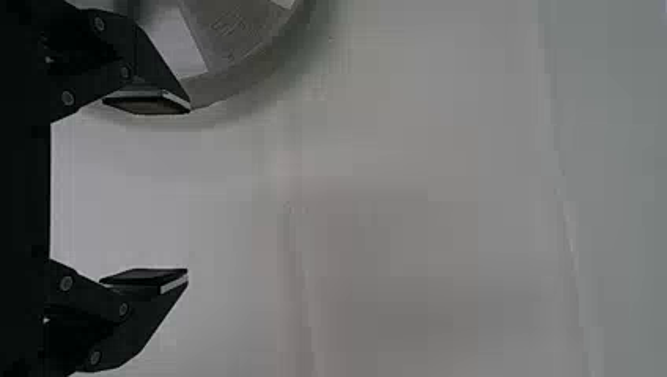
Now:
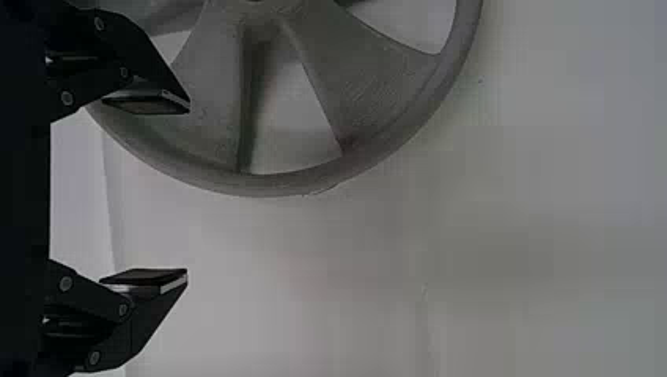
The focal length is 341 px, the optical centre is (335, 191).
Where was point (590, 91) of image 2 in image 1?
[412, 54]
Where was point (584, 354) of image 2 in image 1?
[424, 257]
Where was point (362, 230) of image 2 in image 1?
[233, 155]
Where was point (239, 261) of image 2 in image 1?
[109, 186]
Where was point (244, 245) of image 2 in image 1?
[115, 170]
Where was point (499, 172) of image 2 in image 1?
[349, 109]
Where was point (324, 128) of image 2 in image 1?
[198, 64]
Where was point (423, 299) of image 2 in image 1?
[290, 216]
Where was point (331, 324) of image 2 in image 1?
[203, 243]
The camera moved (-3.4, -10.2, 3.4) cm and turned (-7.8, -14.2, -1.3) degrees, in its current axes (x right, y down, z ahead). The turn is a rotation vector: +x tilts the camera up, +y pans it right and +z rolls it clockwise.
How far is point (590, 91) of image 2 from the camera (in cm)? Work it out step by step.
In image 1: (412, 54)
Lens distortion: small
Without the rotation = (412, 54) rotated by (7.8, 14.2, 1.3) degrees = (522, -18)
Parallax in y = -18 − 91 = -109 px
Pixels from centre = -18 − 191 = -209 px
Depth = (focal length × move down − pixels from centre × move ahead) / parallax = (341 × (-10.2) − (-209) × 3.4) / (-109) = (-3478.2 − (-710.6)) / (-109) = -2767.6 / (-109) = 25.4 cm
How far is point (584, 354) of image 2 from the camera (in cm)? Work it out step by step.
In image 1: (424, 257)
Lens distortion: small
Without the rotation = (424, 257) rotated by (7.8, 14.2, 1.3) degrees = (519, 217)
Parallax in y = 217 − 354 = -137 px
Pixels from centre = 217 − 191 = 26 px
Depth = (focal length × move down − pixels from centre × move ahead) / parallax = (341 × (-10.2) − 26 × 3.4) / (-137) = (-3478.2 − 88.4) / (-137) = -3566.6 / (-137) = 26.0 cm
